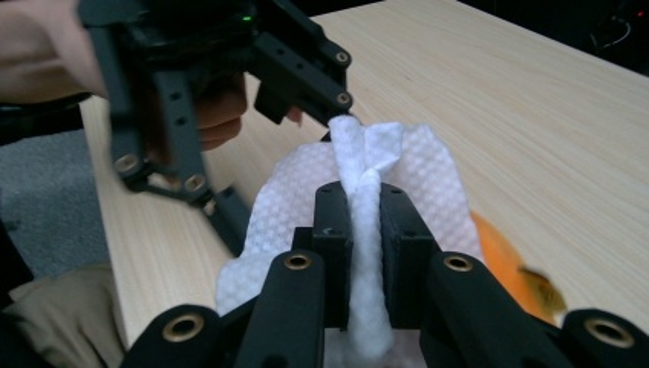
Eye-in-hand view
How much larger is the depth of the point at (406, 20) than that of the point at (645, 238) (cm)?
28.2
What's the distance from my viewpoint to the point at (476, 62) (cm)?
43.1
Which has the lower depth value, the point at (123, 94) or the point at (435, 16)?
point at (123, 94)
